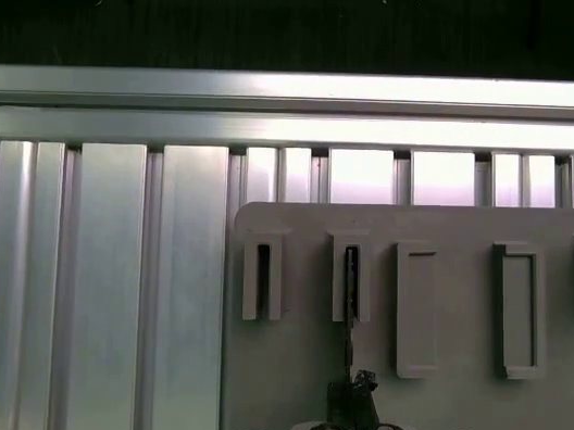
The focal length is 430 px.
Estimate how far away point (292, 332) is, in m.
0.197
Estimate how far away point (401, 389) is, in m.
0.195
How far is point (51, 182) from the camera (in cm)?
20.4
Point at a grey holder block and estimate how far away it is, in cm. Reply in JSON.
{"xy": [520, 265], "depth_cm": 19.0}
